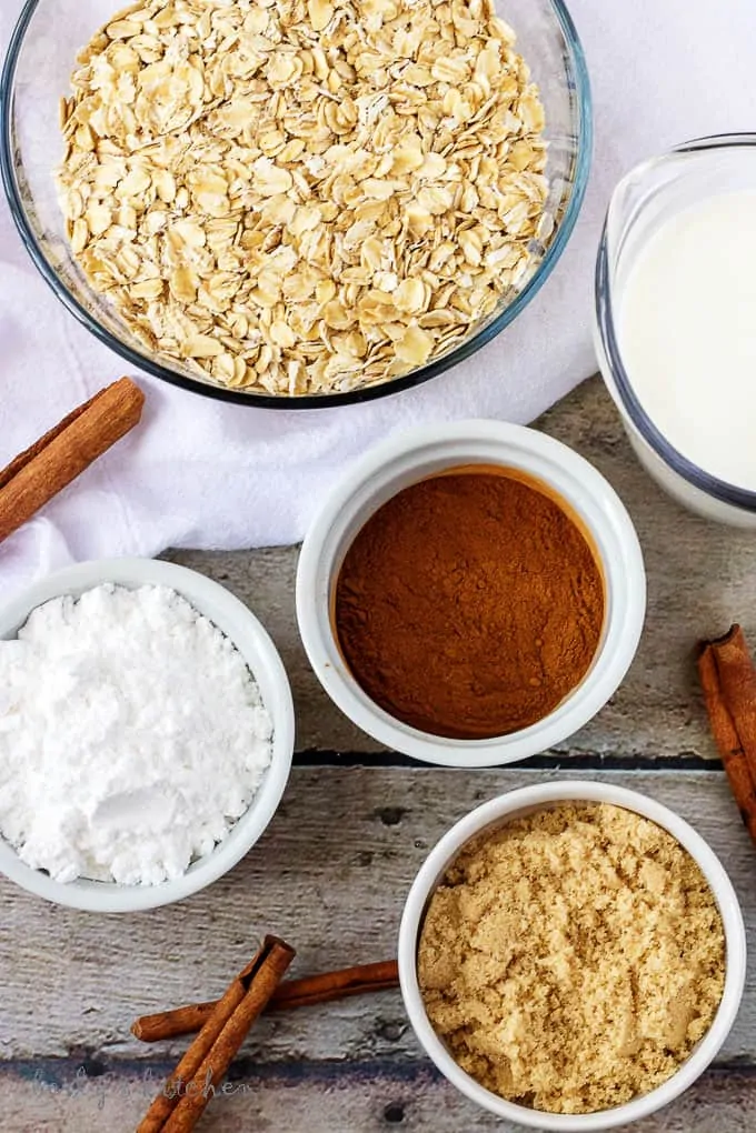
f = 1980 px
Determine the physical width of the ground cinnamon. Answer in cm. approximately 7.1cm
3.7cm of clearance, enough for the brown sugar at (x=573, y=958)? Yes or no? no
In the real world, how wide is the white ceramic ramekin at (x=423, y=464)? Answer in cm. approximately 9.0cm
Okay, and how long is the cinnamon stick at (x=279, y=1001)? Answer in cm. approximately 7.5cm
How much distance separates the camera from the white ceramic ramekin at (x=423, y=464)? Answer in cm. approximately 52.3cm
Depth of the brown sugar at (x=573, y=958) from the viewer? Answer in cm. approximately 50.9cm
